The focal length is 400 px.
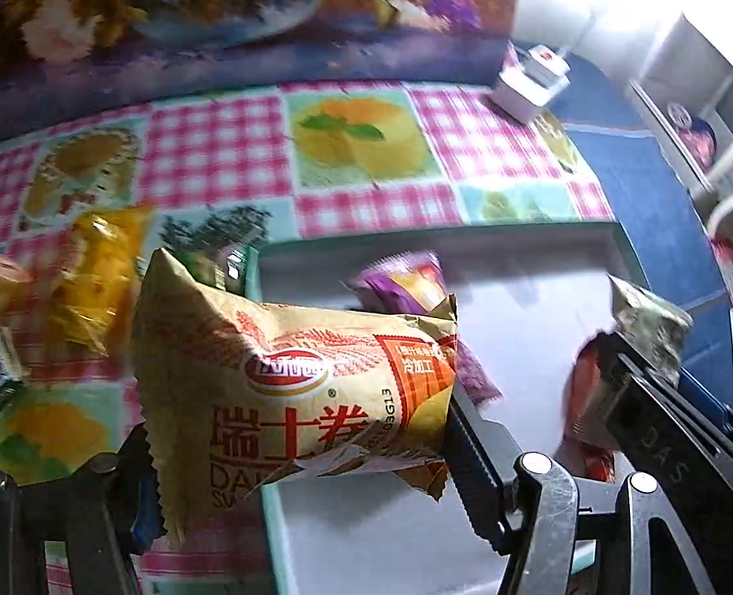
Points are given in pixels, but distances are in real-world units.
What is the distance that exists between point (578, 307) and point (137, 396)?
0.309m

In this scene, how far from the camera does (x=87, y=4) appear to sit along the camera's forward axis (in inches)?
8.22

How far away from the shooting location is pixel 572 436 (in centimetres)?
23.2

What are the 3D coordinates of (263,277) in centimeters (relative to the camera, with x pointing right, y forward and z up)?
(-6.4, 24.1, 1.2)

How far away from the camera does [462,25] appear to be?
0.312 m

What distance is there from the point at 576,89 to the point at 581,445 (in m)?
0.419

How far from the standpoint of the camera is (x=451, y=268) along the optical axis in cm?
26.9

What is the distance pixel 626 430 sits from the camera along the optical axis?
102 millimetres

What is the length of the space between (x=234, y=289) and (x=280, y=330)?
6.21 inches

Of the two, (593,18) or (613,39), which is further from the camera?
(613,39)

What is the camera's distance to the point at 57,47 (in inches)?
8.90

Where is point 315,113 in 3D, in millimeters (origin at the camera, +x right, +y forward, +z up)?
(-41, 318, 159)

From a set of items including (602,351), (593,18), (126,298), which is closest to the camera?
(602,351)

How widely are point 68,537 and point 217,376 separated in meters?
0.044

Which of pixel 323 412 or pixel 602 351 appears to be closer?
pixel 323 412

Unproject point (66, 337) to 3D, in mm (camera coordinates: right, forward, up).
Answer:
(-181, 192, -27)

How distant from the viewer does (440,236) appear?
10.08 inches

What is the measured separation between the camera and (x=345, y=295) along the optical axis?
25.0 cm

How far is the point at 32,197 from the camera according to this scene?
0.812 feet

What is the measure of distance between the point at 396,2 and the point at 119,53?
0.838 feet

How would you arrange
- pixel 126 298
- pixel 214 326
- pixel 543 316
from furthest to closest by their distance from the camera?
pixel 543 316 > pixel 126 298 > pixel 214 326

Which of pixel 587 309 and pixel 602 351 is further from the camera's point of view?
pixel 587 309

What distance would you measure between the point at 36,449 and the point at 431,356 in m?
0.253
